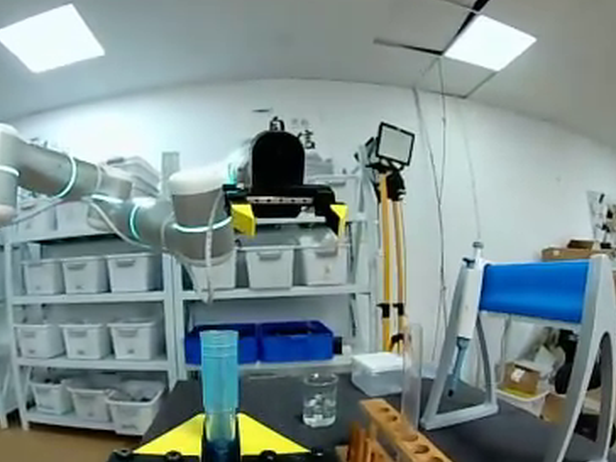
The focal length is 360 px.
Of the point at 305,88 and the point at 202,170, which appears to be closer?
the point at 202,170

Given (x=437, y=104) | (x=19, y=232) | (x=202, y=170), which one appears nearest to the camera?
(x=202, y=170)

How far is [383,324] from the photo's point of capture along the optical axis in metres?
1.947

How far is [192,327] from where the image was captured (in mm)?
2328

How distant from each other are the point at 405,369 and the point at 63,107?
10.908 feet

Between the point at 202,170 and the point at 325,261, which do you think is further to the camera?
the point at 325,261

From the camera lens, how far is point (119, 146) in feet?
8.228

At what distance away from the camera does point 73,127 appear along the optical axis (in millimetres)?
2473

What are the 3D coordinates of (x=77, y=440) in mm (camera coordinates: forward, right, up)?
(1579, -1388, -1288)

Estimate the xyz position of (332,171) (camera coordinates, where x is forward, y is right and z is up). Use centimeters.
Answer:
(273.3, 19.8, 45.6)

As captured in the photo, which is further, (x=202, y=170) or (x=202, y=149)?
(x=202, y=149)

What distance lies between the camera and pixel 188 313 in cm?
224.0

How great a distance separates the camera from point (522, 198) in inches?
121.89

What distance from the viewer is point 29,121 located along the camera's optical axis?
2.416 metres

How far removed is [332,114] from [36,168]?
2.561 meters

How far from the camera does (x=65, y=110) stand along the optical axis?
2.486 m

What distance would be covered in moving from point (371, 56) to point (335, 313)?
1.997 m

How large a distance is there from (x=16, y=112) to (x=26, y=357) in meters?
2.244

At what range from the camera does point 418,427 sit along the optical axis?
523 mm

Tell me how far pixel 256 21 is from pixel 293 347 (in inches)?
81.32

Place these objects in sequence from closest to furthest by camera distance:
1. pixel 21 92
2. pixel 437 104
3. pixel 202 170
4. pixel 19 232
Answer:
pixel 202 170 < pixel 19 232 < pixel 21 92 < pixel 437 104

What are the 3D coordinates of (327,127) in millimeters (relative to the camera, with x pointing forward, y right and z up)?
(2808, 182, 831)

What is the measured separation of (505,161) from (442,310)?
5.386 ft
